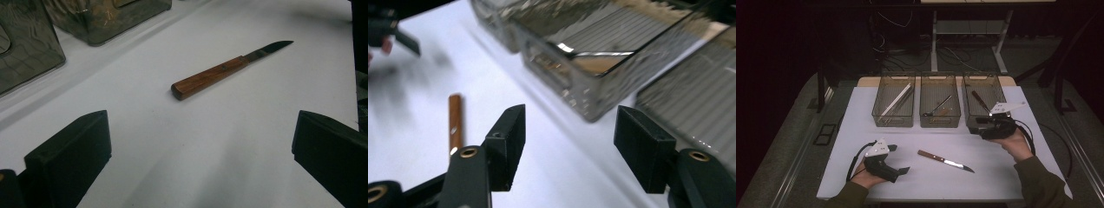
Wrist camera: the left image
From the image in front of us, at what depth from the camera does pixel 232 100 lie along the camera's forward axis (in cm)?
18.3

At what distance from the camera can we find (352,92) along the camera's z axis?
0.22 meters

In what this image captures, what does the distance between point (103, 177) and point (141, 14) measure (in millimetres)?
200

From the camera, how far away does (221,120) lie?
0.17 meters

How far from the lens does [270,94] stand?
196mm

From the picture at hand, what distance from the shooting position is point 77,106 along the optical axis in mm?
156

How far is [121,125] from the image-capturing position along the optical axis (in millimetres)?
150

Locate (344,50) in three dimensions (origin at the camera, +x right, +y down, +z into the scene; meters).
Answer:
(0.241, -0.080, 0.281)

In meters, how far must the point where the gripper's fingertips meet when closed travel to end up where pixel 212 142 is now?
0.05

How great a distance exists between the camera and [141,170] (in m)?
0.13

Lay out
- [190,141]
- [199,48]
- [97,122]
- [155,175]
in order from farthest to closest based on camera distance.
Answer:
[199,48] → [190,141] → [155,175] → [97,122]

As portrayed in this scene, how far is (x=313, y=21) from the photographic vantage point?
34.1 cm

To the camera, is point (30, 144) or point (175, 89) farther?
point (175, 89)

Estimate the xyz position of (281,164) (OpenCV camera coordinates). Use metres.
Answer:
(0.076, 0.047, 0.146)

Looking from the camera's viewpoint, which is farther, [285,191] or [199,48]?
[199,48]

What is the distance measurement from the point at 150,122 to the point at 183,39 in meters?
0.14

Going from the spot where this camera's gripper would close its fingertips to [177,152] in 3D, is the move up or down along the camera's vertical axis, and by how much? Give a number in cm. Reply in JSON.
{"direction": "down", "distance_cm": 2.9}

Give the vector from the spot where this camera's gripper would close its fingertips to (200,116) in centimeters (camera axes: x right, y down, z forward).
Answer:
(0.5, 0.4, 5.2)

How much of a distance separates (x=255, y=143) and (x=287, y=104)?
0.219 feet

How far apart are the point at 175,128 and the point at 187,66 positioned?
8.1 centimetres

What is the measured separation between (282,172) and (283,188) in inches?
0.47

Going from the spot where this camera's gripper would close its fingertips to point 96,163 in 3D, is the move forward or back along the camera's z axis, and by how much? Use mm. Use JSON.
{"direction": "back", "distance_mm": 36}

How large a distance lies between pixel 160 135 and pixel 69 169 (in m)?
0.09

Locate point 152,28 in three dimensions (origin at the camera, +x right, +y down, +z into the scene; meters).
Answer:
(-0.042, -0.099, 0.249)

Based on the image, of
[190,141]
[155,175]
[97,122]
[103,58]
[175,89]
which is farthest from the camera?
[103,58]

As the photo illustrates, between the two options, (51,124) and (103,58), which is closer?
(51,124)

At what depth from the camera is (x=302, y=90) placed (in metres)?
0.21
